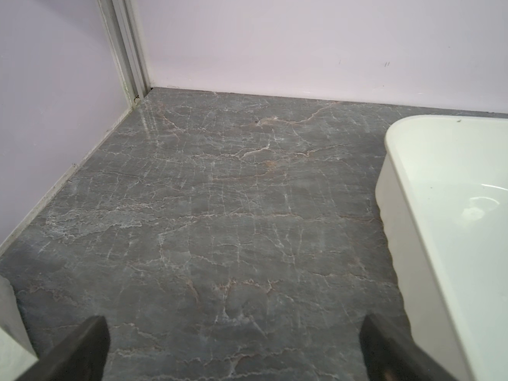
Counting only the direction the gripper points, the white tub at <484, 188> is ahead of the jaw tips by 0.155 metres.
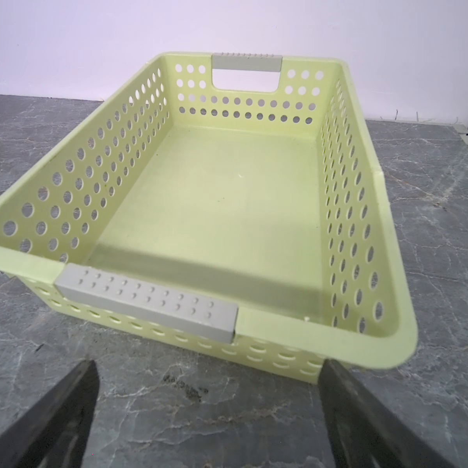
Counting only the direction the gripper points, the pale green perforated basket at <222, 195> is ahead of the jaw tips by 0.185 metres.
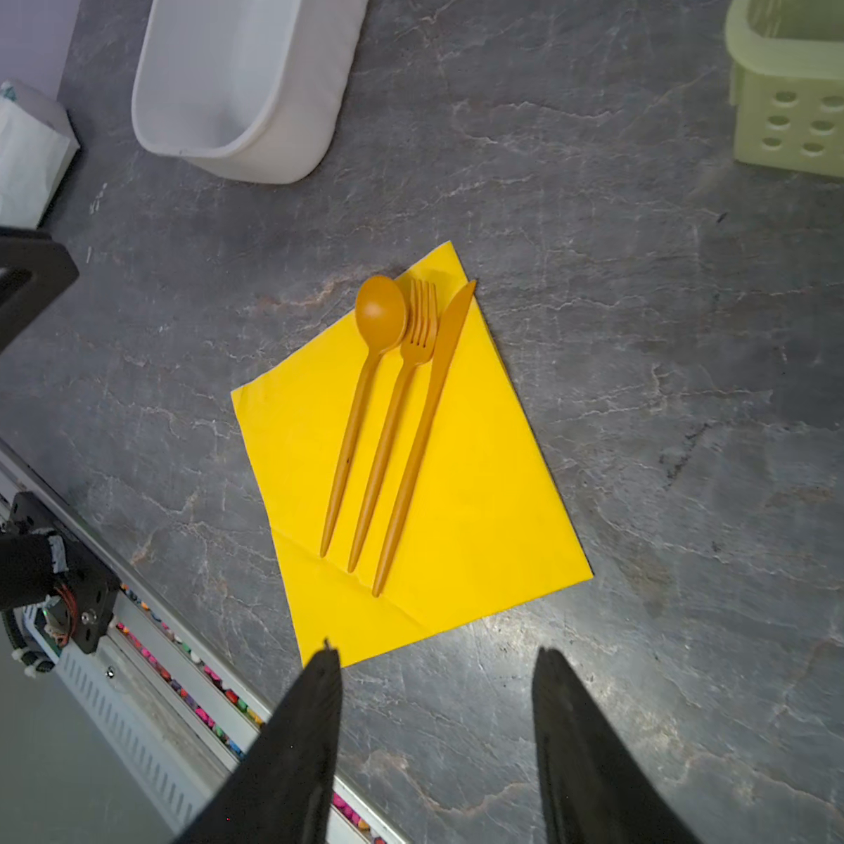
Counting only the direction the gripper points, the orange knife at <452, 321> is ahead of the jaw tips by 0.216 metres.
